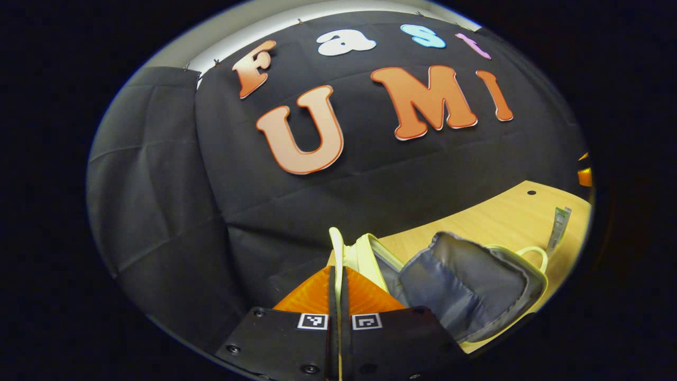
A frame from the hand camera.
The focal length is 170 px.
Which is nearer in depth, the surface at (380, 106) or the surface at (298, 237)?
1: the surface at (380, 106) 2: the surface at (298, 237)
1

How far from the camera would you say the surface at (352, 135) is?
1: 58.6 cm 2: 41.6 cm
1

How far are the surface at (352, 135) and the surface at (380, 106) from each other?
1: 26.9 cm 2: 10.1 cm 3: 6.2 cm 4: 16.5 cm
4

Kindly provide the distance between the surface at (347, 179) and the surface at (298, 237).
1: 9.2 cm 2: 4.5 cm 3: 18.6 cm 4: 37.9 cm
4

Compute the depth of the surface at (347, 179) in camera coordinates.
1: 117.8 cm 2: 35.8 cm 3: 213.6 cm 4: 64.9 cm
4

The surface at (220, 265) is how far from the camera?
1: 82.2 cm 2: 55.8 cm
2

